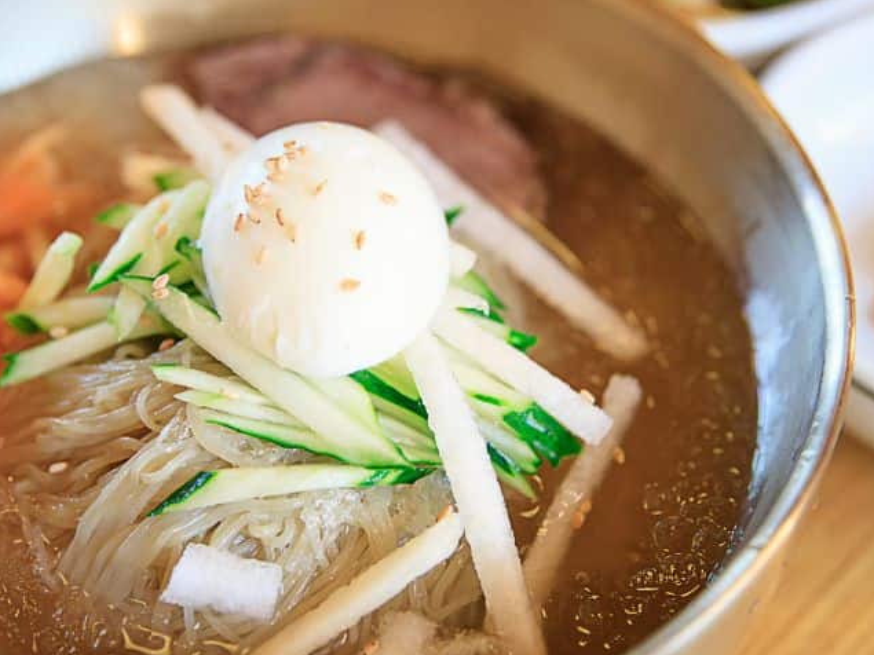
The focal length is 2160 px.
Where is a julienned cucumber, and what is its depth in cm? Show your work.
Pixel: (281, 483)
Edges: (149, 513), (425, 471)
Apparent span = sqrt((425 - 149)^2 + (513 - 471)^2) = 279 px
True span ≈ 4.3 cm
Depth = focal length * true span / apparent span = 2160 * 4.3 / 279 = 33.3 cm
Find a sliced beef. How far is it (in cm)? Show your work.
Pixel: (365, 102)
Edges: (193, 55), (537, 158)
Apparent span = sqrt((537 - 193)^2 + (158 - 55)^2) = 359 px
True span ≈ 6.8 cm
Depth = focal length * true span / apparent span = 2160 * 6.8 / 359 = 40.9 cm
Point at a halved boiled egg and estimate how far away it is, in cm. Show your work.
Pixel: (325, 248)
Edges: (259, 138), (388, 357)
Apparent span = sqrt((388 - 259)^2 + (357 - 138)^2) = 254 px
True span ≈ 3.8 cm
Depth = focal length * true span / apparent span = 2160 * 3.8 / 254 = 32.3 cm
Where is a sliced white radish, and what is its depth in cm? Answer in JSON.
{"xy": [479, 507], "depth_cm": 32.7}
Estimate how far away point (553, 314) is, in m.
0.377
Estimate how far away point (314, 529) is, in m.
0.332
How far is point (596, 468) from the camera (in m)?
0.352
